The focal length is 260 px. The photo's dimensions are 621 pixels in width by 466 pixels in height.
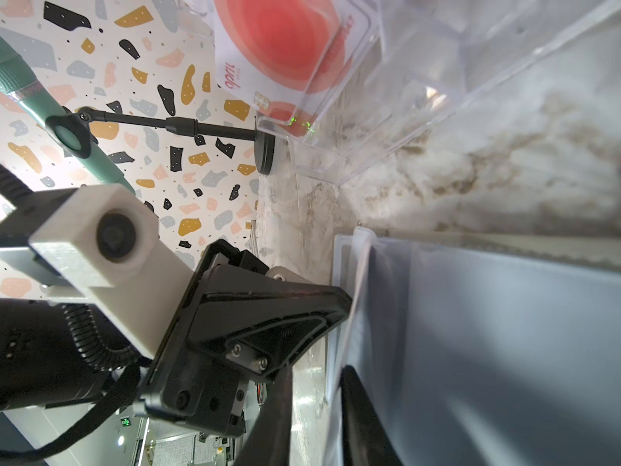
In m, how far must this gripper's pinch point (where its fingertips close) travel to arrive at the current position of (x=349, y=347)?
0.03

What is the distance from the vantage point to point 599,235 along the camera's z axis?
0.166 feet

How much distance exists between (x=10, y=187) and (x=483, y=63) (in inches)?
7.22

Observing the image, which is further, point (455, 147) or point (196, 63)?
point (196, 63)

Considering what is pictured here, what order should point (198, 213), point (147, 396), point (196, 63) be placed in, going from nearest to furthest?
point (147, 396)
point (196, 63)
point (198, 213)

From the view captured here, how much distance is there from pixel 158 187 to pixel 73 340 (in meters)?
0.49

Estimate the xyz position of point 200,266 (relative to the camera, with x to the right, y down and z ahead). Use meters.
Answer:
(-0.072, 0.020, 0.174)

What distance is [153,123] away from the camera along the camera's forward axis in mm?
381

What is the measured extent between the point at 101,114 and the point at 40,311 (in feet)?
1.01

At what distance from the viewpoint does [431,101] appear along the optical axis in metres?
0.09

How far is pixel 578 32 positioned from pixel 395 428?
0.412 feet

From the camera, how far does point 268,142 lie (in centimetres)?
38.5

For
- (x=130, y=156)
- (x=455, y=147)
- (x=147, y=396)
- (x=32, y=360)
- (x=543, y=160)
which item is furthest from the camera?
(x=130, y=156)

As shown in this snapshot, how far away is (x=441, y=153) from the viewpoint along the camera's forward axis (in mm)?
88

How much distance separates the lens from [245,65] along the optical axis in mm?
126

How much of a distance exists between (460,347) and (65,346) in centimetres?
20.2

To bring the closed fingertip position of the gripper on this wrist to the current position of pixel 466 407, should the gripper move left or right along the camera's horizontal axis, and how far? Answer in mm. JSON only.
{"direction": "right", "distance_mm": 43}

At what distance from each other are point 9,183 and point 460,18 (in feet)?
0.60

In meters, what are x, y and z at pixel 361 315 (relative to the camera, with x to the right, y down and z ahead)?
(0.024, 0.037, 0.125)

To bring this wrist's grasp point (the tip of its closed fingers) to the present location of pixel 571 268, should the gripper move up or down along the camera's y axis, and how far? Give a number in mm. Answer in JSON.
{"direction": "up", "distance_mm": 43}

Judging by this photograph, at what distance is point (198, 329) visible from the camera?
0.432 feet

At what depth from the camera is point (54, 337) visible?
0.497 ft

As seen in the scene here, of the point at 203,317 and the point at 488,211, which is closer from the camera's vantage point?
the point at 488,211

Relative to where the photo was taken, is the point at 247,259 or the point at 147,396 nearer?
the point at 147,396

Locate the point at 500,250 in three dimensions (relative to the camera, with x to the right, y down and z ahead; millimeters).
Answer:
(51, 4, 69)

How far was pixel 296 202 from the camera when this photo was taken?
0.27 metres

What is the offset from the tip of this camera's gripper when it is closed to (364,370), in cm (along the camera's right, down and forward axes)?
(2.2, 0.9, 2.6)
